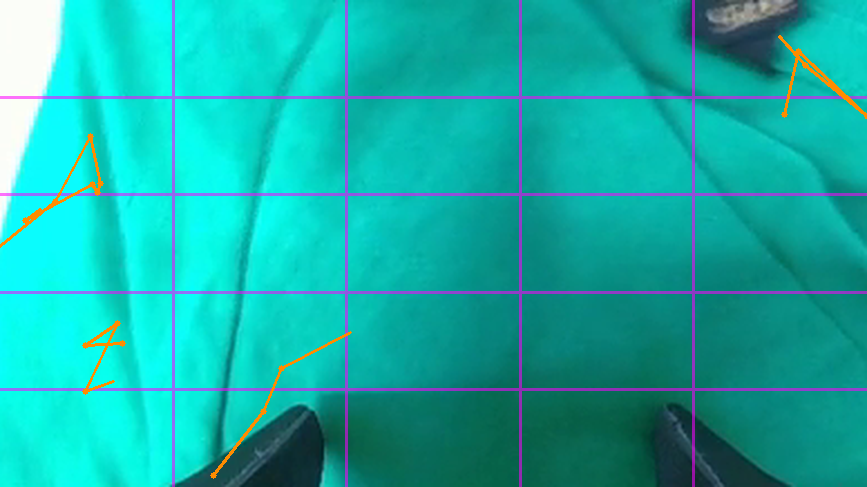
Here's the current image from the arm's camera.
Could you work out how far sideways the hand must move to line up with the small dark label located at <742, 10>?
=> 4.1 cm to the right.
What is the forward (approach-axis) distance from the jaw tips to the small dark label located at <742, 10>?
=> ~4.0 cm.
